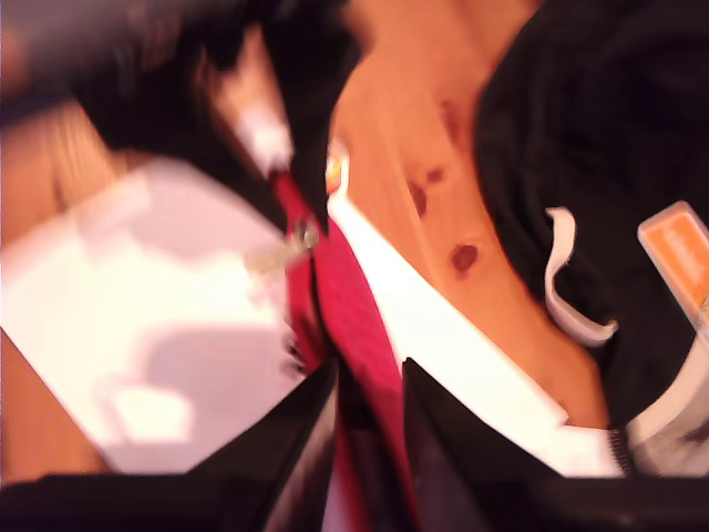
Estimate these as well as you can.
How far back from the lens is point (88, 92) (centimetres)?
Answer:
~13.5 centimetres
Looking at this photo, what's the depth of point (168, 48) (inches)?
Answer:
~5.3 inches
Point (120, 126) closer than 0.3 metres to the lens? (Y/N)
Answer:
Y
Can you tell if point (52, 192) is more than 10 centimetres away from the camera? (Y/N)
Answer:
Y
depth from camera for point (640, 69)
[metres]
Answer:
~0.348 metres
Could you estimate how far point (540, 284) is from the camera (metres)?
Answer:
~0.346 metres
